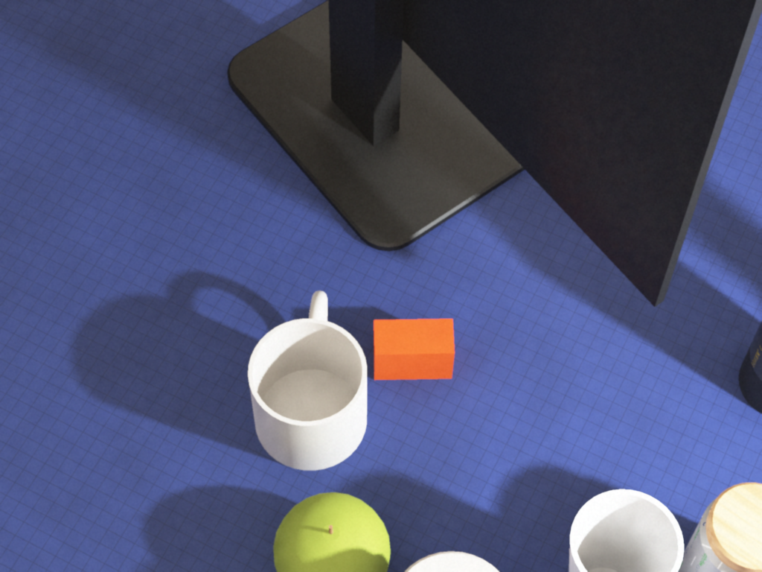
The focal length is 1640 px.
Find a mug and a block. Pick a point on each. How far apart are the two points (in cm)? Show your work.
Mug: pixel (309, 389), depth ≈ 116.9 cm
Block: pixel (413, 348), depth ≈ 114.4 cm
Difference in the image plane ≈ 8.0 cm
Depth difference = 116.9 - 114.4 = 2.5 cm
Straight-line distance = sqrt(difference in the image plane^2 + depth difference^2) = sqrt(8.0^2 + 2.5^2) = 8.4 cm
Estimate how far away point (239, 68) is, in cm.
129.7
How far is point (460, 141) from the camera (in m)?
1.265
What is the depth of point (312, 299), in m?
1.135
